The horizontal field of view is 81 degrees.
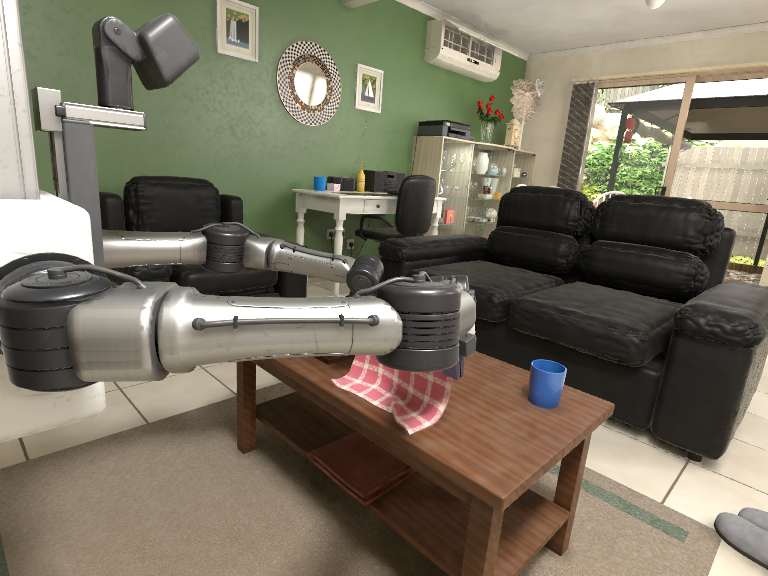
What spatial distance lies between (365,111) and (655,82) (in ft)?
9.711

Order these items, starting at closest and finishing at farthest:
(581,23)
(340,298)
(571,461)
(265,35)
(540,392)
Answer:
(340,298) < (540,392) < (571,461) < (265,35) < (581,23)

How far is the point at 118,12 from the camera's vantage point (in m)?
2.480

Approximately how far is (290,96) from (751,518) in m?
3.354

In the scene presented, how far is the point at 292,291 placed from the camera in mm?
2495

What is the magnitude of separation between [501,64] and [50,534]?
5.415 meters

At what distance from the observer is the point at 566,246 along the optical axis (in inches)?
98.30

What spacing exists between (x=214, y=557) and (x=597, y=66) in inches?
216.26

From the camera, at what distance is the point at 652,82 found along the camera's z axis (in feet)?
14.731

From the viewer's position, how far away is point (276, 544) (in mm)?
1146

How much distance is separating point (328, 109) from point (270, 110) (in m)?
0.510

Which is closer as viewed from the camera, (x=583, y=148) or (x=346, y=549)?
(x=346, y=549)

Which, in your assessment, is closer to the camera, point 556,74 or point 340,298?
point 340,298

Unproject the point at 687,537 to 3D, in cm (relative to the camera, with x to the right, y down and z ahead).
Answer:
(85.4, 70.2, 127.3)

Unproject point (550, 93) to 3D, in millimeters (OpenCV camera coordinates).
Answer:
(1917, -2239, 5209)

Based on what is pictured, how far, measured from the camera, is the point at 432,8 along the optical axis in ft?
13.275

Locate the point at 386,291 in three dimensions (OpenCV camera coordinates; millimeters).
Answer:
(3, 4, 507)

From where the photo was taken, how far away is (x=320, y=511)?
1.268 m

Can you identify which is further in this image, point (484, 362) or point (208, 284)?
point (208, 284)

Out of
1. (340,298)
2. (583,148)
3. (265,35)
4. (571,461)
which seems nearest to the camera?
(340,298)

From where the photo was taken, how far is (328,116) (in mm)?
3564

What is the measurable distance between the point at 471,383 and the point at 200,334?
837mm

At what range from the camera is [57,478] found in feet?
4.327
